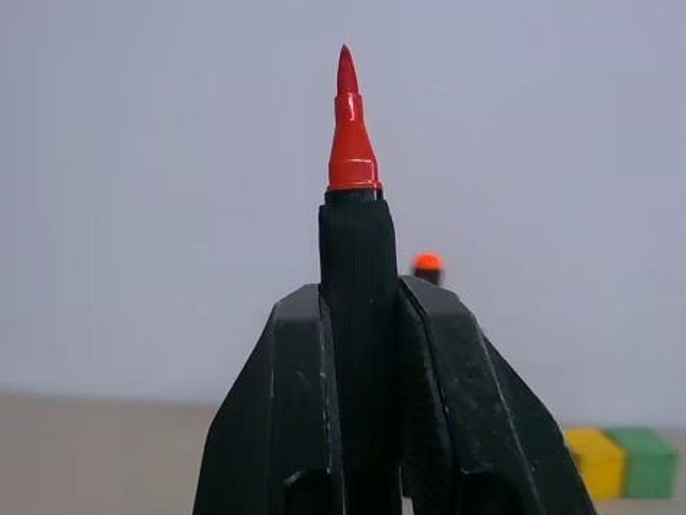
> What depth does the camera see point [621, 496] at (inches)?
18.0
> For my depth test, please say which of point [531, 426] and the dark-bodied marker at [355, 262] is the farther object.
dark-bodied marker at [355, 262]
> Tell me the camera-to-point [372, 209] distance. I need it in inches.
3.7
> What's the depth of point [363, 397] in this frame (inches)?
3.5
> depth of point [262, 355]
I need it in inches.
2.9
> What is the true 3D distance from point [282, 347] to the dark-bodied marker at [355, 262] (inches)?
0.9
